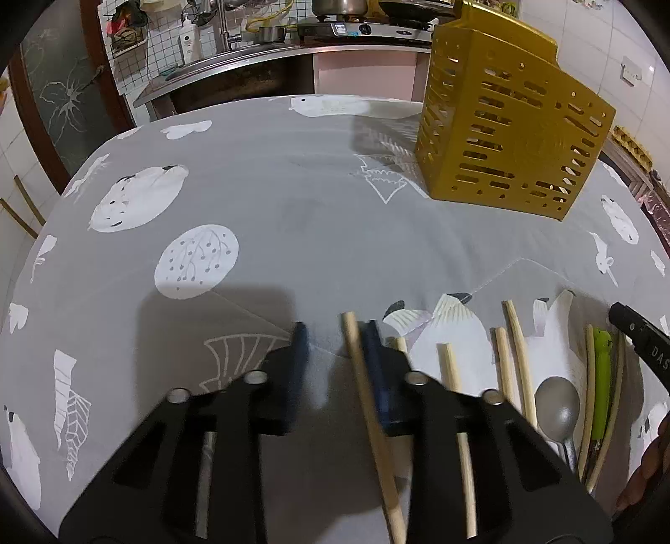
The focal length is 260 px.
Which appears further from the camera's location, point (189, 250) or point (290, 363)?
point (189, 250)

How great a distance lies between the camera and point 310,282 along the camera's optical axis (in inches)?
5.50

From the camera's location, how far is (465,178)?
0.163 m

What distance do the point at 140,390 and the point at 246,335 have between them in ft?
0.241

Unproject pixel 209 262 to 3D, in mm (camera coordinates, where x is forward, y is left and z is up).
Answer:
(146, 77, 3)

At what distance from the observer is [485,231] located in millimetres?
163

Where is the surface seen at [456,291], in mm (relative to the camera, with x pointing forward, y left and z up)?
(137, -70, -14)

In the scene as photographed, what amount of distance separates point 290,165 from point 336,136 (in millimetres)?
61

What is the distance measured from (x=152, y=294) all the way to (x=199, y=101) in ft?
2.860

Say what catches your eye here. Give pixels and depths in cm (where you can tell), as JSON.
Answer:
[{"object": "metal spoon", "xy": [555, 406]}, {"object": "yellow slotted utensil holder", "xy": [511, 139], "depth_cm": 13.0}, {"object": "green frog-handled utensil", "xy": [601, 377]}, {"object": "sink", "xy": [218, 62]}]

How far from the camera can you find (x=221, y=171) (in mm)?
198

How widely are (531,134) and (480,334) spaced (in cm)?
14.0

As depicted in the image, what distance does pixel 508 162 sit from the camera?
0.474 feet

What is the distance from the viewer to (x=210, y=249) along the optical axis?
0.496 ft

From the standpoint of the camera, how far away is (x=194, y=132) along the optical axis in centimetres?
24.8

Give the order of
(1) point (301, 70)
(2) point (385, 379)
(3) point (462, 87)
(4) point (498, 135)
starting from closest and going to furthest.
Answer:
(2) point (385, 379), (3) point (462, 87), (4) point (498, 135), (1) point (301, 70)

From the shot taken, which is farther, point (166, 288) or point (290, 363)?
point (166, 288)

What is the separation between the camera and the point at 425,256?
150mm
